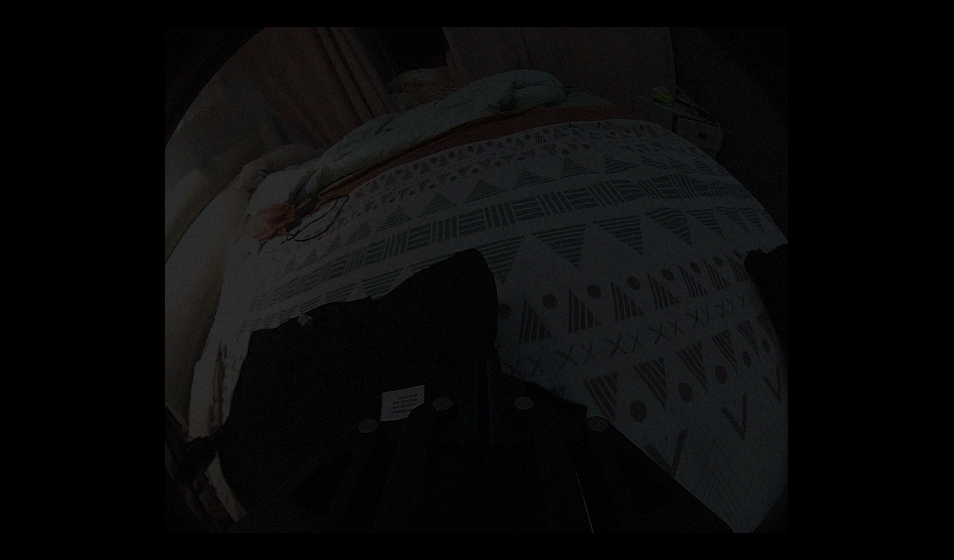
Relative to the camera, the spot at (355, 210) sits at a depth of 47.9 cm.
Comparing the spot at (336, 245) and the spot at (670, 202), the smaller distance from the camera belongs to the spot at (670, 202).
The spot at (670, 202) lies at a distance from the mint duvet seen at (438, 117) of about 85.3 cm.
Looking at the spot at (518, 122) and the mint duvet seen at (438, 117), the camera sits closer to the spot at (518, 122).
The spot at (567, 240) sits 26.3 cm from the camera.
